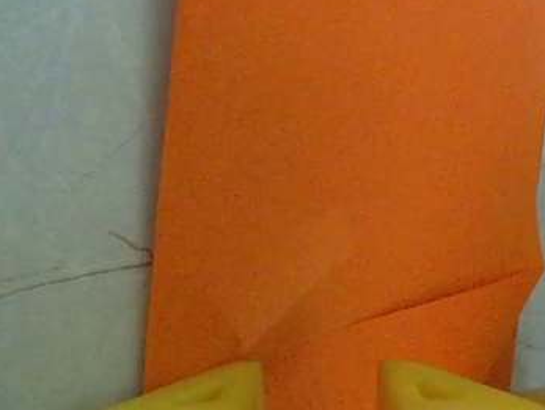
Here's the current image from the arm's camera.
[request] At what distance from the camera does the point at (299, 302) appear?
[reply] Approximately 9.9 cm.
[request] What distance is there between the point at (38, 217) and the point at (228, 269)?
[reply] Approximately 2.8 cm.
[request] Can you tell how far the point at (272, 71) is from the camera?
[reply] Approximately 8.6 cm.
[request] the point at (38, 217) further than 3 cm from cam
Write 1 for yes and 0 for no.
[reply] 1
